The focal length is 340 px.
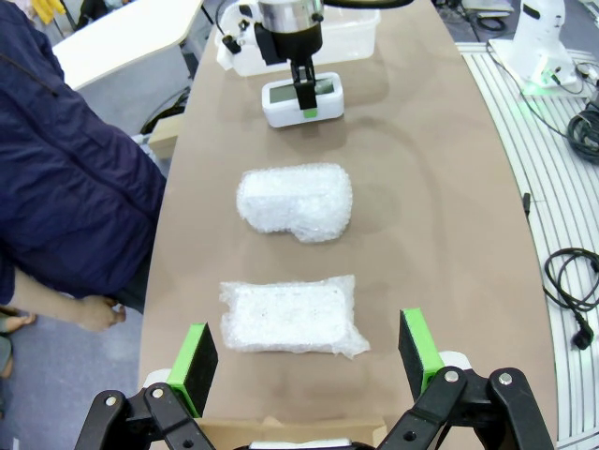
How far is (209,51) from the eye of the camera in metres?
0.76

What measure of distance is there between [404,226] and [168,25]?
37.98 inches

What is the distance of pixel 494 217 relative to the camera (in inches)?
17.65

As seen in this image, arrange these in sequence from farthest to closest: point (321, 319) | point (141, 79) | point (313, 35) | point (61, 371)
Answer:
1. point (141, 79)
2. point (61, 371)
3. point (313, 35)
4. point (321, 319)

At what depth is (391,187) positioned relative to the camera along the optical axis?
0.50m

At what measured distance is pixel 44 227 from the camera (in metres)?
0.43

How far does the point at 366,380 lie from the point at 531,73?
82.6 cm

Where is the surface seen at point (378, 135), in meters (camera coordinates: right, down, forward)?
(0.128, -0.159, 0.546)

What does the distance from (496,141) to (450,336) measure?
336 millimetres

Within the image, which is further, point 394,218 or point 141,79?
point 141,79

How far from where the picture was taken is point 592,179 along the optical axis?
56.3cm

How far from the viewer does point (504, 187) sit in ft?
1.52

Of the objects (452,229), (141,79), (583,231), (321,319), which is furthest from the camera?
(141,79)

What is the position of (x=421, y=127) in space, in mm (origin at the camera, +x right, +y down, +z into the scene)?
(203, -174, 537)

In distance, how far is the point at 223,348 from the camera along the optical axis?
0.45 metres

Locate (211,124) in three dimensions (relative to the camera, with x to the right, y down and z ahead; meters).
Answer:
(-0.179, -0.210, 0.635)

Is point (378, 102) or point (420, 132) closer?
point (420, 132)

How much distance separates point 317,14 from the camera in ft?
1.27

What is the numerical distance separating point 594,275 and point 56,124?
101.5 cm

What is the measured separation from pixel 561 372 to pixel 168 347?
66.0 centimetres

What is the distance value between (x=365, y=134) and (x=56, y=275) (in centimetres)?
60.0

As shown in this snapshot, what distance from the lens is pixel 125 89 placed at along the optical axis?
2.39 metres

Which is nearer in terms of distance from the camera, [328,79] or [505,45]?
[328,79]
